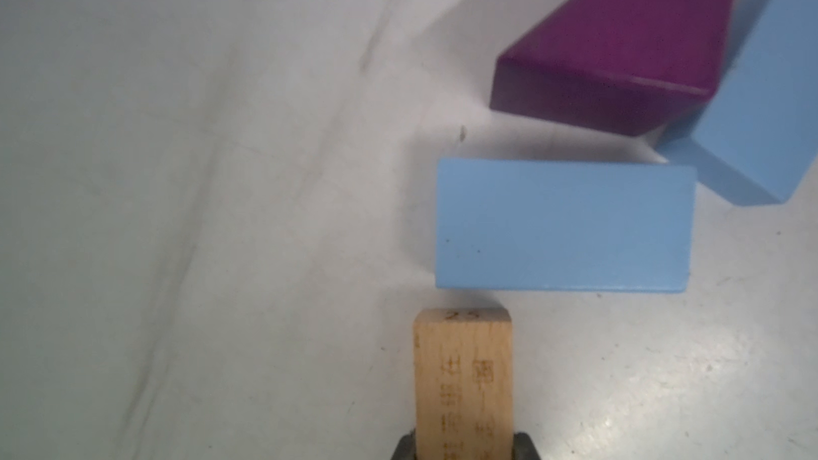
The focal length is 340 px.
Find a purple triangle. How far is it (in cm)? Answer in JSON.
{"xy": [621, 48], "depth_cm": 6.1}
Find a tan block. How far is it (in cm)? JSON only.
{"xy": [463, 383], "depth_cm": 7.7}
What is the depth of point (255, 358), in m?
0.094
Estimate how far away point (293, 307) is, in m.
0.092
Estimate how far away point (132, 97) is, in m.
0.086
